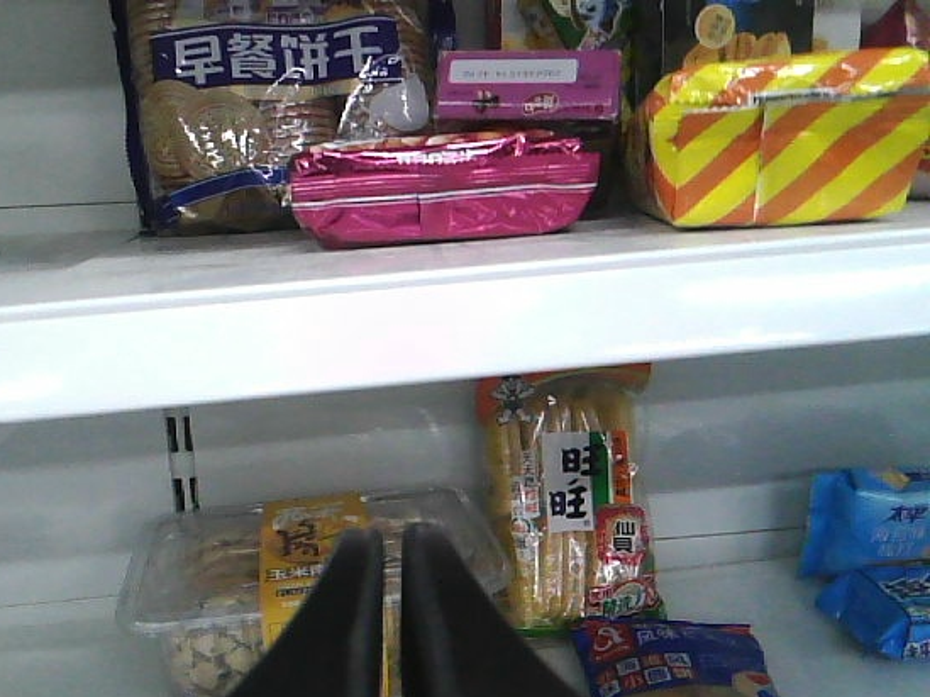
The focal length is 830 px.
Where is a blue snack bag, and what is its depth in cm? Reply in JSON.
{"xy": [868, 512], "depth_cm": 60.7}
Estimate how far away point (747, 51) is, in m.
0.439
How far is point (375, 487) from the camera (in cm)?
64.2
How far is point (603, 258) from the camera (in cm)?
25.6
